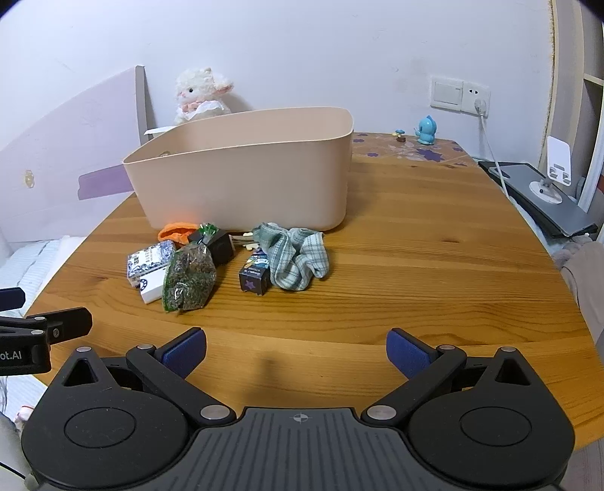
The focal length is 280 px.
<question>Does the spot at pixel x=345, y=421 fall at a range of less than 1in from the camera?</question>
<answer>no</answer>
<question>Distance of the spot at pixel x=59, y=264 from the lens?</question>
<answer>about 30.7in</answer>
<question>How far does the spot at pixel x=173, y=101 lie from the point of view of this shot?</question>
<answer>about 25.5in</answer>
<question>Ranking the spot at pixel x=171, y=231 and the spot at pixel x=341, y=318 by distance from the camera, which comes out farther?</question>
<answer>the spot at pixel x=171, y=231</answer>
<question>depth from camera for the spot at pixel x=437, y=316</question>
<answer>about 9.0in</answer>
